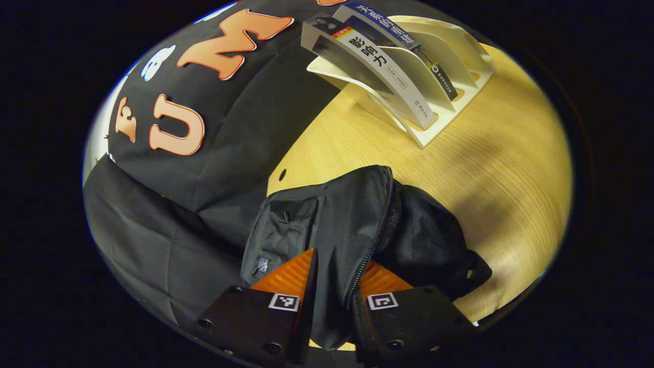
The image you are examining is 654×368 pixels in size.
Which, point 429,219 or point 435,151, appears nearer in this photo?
point 429,219

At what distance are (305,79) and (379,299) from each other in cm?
67.7

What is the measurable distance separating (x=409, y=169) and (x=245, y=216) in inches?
37.86

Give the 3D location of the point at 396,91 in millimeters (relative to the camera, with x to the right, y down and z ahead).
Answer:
(89, -138, 159)

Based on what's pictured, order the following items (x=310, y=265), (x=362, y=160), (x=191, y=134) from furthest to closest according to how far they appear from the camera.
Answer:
(x=191, y=134) > (x=362, y=160) > (x=310, y=265)

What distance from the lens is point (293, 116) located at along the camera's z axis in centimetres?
59.5

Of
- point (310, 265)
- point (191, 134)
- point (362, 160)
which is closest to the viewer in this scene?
point (310, 265)

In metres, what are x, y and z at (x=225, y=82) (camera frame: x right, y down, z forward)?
(-0.358, -0.425, 0.378)

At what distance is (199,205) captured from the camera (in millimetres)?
754

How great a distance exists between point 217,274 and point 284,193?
587 mm

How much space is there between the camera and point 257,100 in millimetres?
492

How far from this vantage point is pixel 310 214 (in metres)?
0.28

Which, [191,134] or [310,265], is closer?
[310,265]

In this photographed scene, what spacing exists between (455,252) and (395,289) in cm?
8.9

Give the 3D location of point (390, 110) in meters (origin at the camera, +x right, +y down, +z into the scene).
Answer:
(0.072, -0.099, 0.155)

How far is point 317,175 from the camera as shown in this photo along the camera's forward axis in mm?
409

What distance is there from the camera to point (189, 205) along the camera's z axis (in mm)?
726

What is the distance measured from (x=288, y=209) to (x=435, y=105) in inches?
14.02

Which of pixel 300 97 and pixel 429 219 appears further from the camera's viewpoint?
pixel 300 97

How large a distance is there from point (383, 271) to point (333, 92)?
0.68m

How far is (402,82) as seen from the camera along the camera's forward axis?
14.8 cm

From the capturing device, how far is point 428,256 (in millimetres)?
118

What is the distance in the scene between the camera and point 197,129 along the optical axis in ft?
1.56
